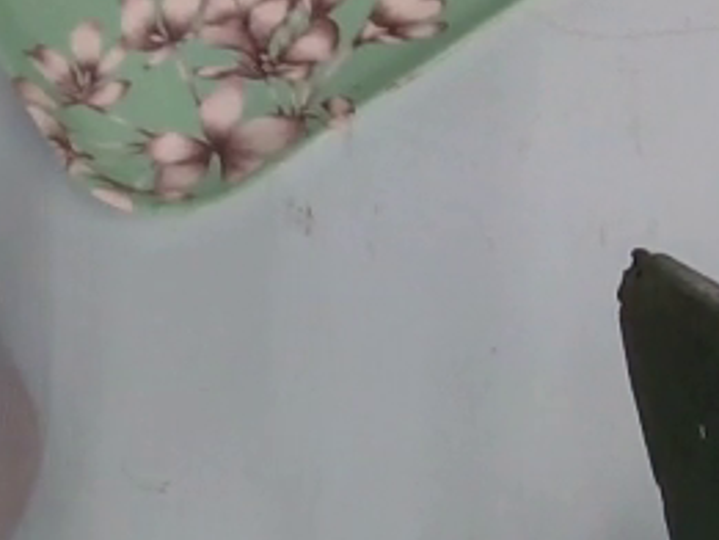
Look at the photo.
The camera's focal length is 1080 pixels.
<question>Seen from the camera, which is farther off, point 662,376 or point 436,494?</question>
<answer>point 436,494</answer>
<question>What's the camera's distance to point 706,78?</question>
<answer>340mm</answer>
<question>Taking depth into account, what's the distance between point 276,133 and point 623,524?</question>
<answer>157mm</answer>
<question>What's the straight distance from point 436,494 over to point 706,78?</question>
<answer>154mm</answer>
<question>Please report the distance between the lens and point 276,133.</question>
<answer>348mm</answer>
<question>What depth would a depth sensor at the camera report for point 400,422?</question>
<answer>326mm</answer>
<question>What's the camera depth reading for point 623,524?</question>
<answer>313mm</answer>
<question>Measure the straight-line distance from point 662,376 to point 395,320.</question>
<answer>198mm</answer>
